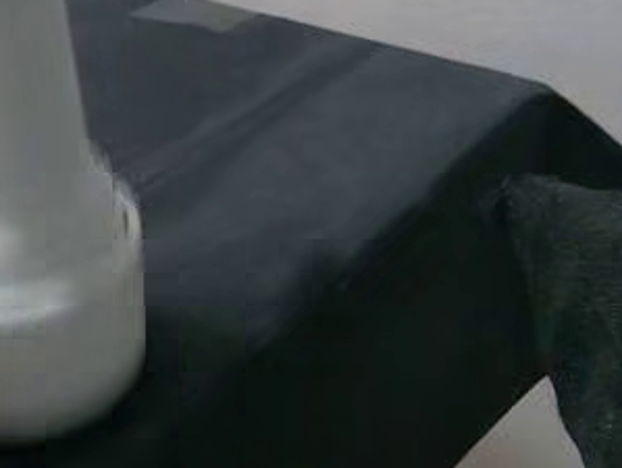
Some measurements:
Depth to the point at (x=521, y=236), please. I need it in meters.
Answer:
0.10
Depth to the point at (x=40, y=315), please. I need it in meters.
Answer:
0.18
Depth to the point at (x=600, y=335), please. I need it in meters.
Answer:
0.08
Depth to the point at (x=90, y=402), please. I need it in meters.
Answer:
0.20
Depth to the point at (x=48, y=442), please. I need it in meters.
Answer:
0.20
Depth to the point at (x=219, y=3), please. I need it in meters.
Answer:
0.46
